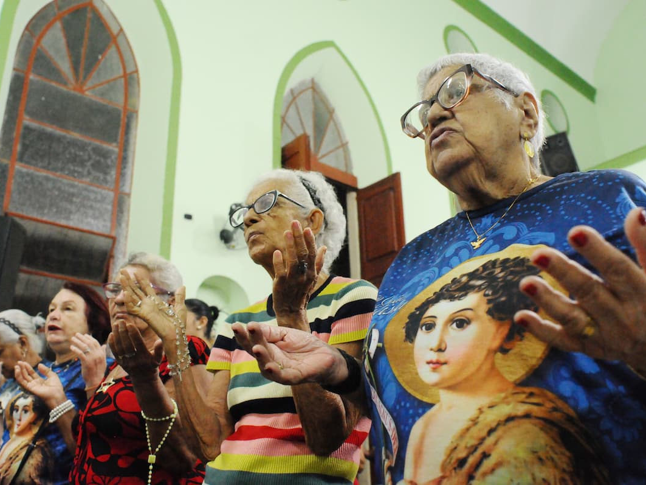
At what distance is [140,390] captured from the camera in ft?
5.66

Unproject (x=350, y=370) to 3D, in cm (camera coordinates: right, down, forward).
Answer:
(6, 27, 123)

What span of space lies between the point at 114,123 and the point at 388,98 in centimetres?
339

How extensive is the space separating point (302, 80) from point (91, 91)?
246cm

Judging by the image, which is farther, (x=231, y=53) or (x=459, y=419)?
(x=231, y=53)

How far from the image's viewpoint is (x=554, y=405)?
87 cm

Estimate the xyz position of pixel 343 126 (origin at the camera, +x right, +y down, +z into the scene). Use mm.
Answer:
(259, -1451, 7413)

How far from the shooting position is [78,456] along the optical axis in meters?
1.92

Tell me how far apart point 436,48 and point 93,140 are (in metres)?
4.81

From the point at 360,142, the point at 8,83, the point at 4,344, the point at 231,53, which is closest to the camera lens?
the point at 4,344

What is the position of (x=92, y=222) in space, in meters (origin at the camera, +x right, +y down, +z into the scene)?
(-2.03, -0.18, 5.17)

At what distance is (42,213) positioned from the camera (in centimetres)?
493

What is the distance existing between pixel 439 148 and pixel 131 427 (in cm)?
128

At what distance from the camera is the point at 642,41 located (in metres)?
10.3

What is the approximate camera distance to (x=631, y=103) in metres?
10.3

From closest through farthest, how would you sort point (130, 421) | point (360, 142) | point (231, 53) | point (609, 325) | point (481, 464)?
point (609, 325)
point (481, 464)
point (130, 421)
point (231, 53)
point (360, 142)

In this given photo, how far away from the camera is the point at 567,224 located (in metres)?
1.01

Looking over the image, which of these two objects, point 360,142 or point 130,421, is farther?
point 360,142

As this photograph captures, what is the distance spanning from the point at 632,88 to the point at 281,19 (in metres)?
7.03

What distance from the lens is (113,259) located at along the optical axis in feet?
17.0

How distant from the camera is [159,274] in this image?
7.40 ft

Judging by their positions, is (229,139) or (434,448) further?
(229,139)

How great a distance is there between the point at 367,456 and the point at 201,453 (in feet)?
7.45
